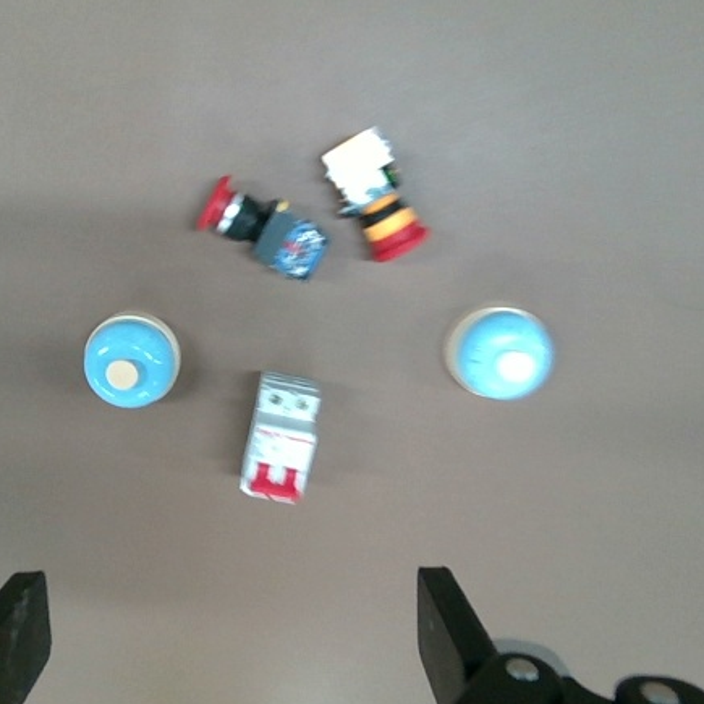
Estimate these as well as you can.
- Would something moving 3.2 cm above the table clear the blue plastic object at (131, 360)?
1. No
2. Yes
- 1. No
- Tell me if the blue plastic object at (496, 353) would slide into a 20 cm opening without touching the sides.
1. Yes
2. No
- 1. Yes
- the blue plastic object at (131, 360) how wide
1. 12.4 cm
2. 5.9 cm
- 2. 5.9 cm
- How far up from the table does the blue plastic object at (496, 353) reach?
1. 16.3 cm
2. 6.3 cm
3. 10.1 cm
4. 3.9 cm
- 4. 3.9 cm
